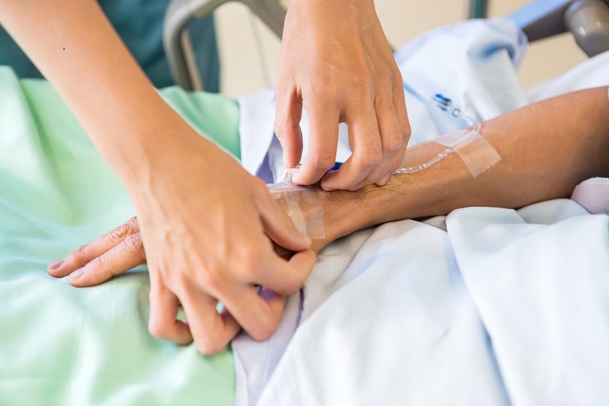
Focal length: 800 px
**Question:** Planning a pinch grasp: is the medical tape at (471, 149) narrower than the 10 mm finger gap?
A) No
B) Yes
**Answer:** A

